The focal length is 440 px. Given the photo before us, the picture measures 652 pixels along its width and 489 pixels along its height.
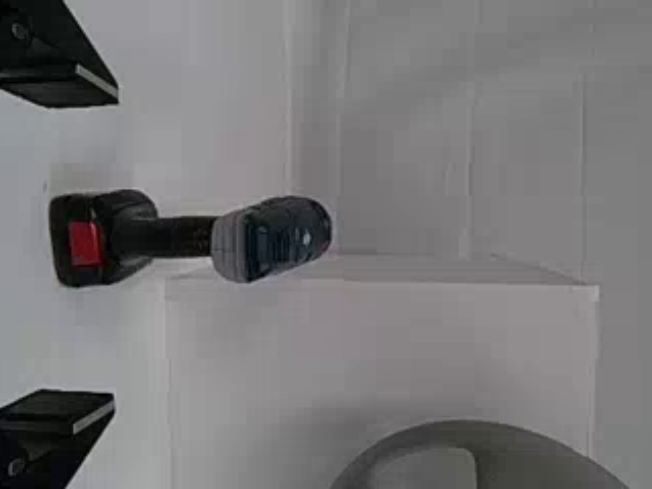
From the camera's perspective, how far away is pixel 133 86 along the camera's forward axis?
38.6 cm

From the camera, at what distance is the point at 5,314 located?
0.827ft

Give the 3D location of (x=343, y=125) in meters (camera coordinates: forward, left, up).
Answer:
(0.994, -0.039, 0.269)

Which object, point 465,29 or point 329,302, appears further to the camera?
point 465,29

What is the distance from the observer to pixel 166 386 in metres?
0.437

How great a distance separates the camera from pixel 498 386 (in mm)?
403

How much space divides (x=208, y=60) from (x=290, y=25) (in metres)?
0.511

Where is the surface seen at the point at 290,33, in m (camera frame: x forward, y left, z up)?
(0.995, 0.081, 0.478)

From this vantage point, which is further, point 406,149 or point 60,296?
point 406,149

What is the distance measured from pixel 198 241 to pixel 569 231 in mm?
889

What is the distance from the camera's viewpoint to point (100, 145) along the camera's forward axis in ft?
1.116

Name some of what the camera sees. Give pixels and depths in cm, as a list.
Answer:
- drill (178, 237): 29.4 cm

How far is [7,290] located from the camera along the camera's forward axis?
0.253 m

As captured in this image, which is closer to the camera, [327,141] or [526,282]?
[526,282]

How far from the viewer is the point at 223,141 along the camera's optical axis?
0.602 meters

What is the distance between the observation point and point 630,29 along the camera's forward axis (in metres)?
0.916

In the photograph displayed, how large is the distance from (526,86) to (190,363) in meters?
0.887

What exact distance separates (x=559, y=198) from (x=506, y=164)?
133mm
